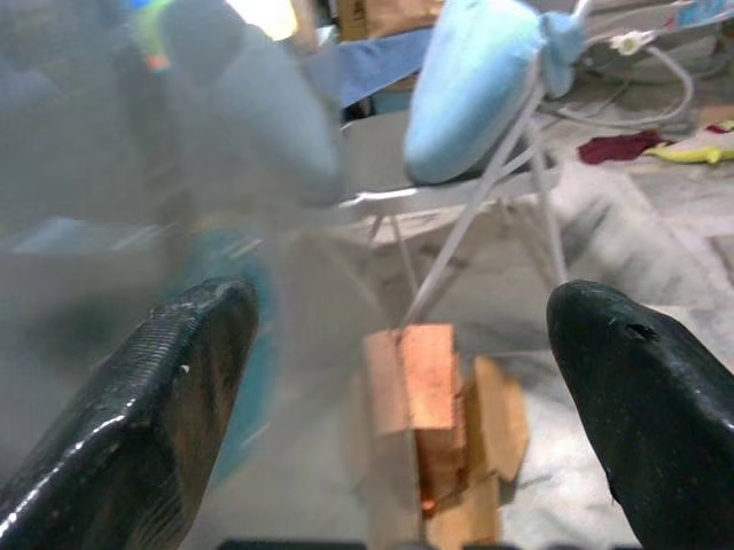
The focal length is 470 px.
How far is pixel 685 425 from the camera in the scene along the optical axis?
61 mm

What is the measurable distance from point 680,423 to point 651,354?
0.034 ft

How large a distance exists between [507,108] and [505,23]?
12.0cm

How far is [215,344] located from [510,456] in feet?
2.68

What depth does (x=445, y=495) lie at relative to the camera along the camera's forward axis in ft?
2.58

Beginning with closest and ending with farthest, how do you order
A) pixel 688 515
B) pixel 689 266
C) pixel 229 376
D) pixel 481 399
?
1. pixel 688 515
2. pixel 229 376
3. pixel 481 399
4. pixel 689 266

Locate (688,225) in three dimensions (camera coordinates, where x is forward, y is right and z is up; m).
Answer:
(1.195, 0.823, 0.121)

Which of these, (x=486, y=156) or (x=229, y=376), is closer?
(x=229, y=376)

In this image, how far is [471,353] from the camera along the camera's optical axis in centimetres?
99.7

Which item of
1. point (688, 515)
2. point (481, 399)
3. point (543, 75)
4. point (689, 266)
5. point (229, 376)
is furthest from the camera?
point (689, 266)

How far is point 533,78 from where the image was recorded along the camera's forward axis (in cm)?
64.3

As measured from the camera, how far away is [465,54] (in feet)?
2.39

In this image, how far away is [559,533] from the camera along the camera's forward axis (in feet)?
2.39

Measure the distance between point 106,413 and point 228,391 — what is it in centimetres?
2.9

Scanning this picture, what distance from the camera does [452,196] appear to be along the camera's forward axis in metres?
0.79

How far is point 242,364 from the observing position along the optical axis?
0.09 meters

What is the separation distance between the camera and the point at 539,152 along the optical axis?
2.455ft

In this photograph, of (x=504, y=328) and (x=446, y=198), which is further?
(x=504, y=328)

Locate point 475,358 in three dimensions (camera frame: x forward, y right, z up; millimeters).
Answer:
(986, 222, -182)

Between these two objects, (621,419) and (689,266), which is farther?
(689,266)

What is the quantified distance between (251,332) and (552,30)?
686 millimetres

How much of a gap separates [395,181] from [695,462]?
774 millimetres

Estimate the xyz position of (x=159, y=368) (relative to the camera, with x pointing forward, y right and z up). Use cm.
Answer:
(6.3, -2.9, -1.3)
